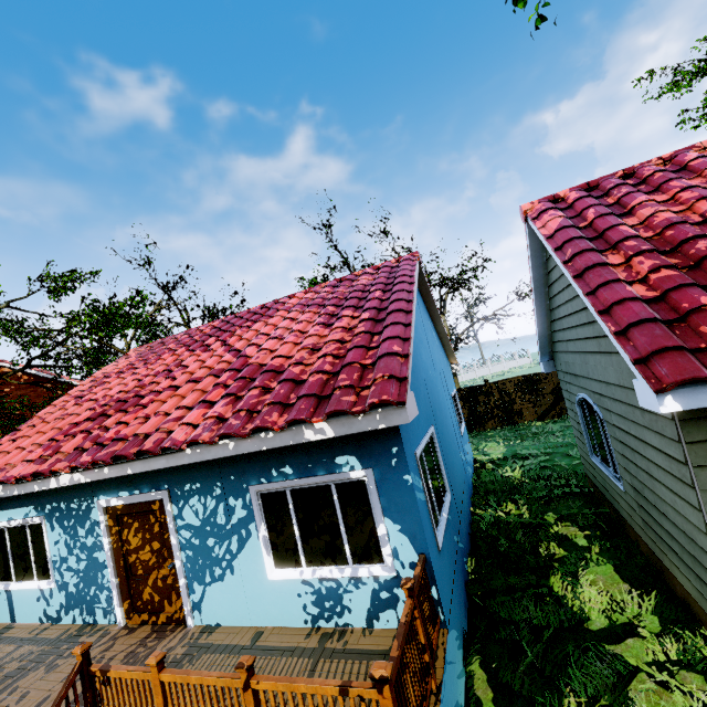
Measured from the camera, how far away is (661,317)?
13.0 feet

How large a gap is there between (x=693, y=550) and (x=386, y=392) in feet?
13.5

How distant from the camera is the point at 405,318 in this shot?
19.3 feet

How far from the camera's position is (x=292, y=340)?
6820mm

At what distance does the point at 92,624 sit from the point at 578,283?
33.3 ft

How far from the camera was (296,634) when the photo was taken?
16.4 ft

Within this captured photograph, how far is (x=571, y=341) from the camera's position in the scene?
23.9 ft

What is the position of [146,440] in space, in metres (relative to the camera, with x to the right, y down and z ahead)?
(-3.34, 1.40, 5.71)

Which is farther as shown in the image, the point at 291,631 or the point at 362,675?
the point at 291,631

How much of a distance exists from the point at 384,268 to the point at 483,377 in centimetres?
5042

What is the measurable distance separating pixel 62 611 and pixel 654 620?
10.1 meters

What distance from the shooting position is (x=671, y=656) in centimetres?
431

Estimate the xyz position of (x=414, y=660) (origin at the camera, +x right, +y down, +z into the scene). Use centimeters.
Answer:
(59, 297, 342)

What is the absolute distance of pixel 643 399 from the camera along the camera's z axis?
3.78 meters

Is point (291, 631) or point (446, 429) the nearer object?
point (291, 631)

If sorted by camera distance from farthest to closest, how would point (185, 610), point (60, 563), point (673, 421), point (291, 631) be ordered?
point (60, 563), point (185, 610), point (291, 631), point (673, 421)

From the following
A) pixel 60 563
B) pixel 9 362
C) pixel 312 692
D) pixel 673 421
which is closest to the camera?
pixel 312 692

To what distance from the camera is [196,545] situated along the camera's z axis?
18.9 feet

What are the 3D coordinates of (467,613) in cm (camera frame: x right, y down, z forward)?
(195, 444, 603)

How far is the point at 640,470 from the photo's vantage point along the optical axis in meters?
5.27

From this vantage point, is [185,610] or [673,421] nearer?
[673,421]

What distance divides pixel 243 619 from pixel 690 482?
623cm

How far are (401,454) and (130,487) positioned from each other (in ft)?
16.3
